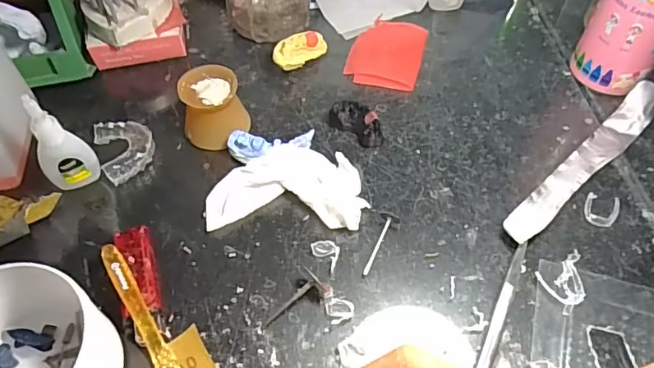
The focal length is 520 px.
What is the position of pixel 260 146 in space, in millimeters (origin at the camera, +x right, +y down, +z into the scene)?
(-50, -28, 388)

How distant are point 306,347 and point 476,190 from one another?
0.169m

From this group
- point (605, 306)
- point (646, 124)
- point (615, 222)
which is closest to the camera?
point (605, 306)

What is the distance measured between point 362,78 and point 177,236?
0.678ft

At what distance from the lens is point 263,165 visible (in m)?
0.380

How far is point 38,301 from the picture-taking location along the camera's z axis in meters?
0.335

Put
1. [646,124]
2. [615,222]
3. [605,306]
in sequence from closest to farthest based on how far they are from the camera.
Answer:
[605,306] → [615,222] → [646,124]

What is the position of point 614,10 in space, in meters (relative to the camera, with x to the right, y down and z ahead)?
(0.218, -0.132, 0.392)

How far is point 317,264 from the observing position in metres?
0.350

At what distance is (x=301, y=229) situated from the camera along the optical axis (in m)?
0.368

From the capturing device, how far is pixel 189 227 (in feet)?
1.201

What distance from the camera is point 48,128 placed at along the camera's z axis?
34.0 centimetres

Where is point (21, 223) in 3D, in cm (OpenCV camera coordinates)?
(-20.9, 2.7, 35.3)

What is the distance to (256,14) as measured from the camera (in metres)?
0.450

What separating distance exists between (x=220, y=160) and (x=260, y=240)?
7.8cm

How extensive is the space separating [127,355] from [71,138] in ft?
0.502

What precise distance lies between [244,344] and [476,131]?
244 mm

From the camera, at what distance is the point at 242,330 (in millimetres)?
325

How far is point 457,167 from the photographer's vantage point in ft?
1.304

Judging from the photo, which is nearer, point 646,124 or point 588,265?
point 588,265

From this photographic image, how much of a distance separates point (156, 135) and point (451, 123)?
23.8 cm

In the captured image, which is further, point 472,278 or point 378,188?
point 378,188

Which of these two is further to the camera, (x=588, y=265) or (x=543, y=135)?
(x=543, y=135)
